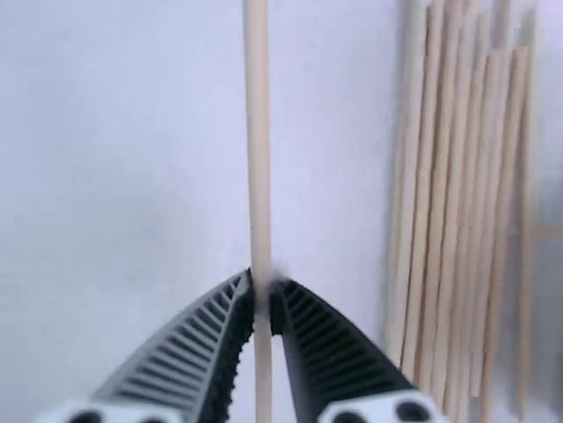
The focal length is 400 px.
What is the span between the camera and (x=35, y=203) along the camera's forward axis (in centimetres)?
22.0

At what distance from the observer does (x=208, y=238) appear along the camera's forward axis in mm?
209

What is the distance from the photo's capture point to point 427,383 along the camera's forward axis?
19.1 centimetres

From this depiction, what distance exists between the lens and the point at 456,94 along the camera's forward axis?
0.645 feet

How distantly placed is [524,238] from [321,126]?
0.111 metres

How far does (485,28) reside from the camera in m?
0.194

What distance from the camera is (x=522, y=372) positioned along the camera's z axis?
0.609 feet

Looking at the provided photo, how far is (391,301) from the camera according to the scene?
0.196 m

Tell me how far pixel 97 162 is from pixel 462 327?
20.6 cm

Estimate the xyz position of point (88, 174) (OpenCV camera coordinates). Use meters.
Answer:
(-0.106, -0.020, 0.217)

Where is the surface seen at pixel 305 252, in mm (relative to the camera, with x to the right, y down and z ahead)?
(12, 21, 203)

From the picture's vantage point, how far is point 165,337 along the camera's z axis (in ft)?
0.315

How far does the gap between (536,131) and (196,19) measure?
180 mm

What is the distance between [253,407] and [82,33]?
21.9 centimetres
